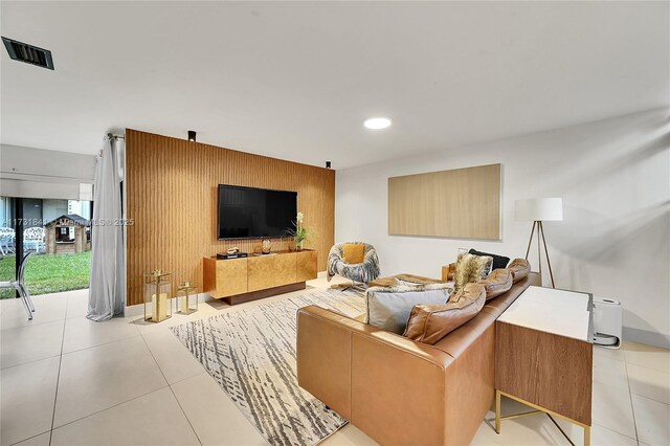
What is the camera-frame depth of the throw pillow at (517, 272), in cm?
255.1
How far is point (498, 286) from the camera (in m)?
1.954
